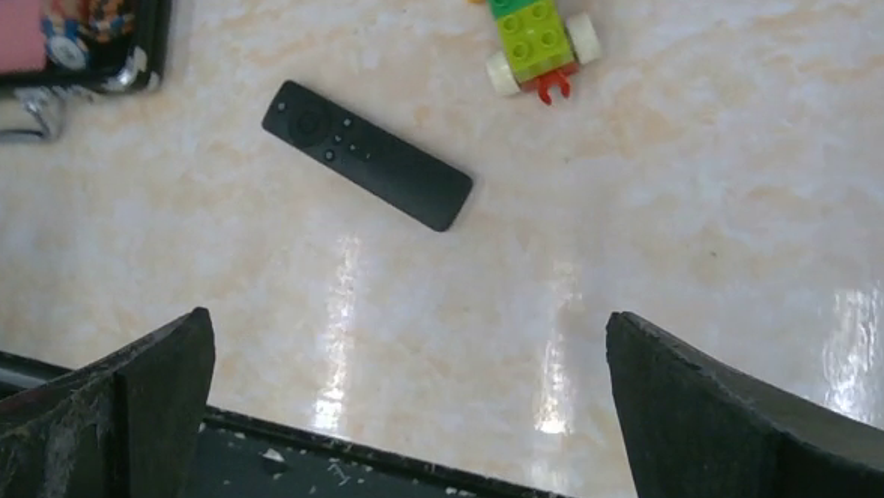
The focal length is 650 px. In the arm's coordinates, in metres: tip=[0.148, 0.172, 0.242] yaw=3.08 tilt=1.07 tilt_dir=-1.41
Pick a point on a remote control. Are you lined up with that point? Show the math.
Remote control: at (418, 185)
Where the gripper would land if it went straight down: (570, 334)
Gap right in the picture ≈ -0.086 m
Gap up in the picture ≈ 0.088 m
Picture right, in the arm's axes = (cos(yaw), sin(yaw)) = (cos(3.08), sin(3.08)) = (-0.998, 0.062)
Picture up, in the arm's axes = (-sin(yaw), cos(yaw)) = (-0.062, -0.998)
Move = gap right · picture right + gap up · picture up = -0.086 · (-0.998, 0.062) + 0.088 · (-0.062, -0.998) = (0.080, -0.093) m
Target = tip + move = (0.148, 0.172) + (0.080, -0.093) = (0.228, 0.079) m
Distance to move = √(0.080² + (-0.093)²) = 0.123 m
Lined up (within 0.02 m)? 0.123 ≥ 0.02, so no
